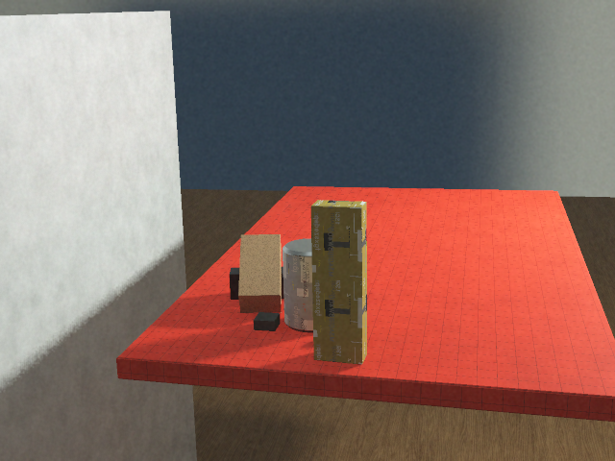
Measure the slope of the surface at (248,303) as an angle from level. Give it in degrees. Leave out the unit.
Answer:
56
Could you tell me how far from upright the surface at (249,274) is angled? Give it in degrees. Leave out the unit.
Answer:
56
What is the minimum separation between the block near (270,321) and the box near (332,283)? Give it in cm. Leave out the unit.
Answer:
9
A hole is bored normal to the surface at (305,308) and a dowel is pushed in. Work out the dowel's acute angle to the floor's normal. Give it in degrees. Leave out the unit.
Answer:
90
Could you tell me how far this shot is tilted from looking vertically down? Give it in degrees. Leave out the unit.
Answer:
75
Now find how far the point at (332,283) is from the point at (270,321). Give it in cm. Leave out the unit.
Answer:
15
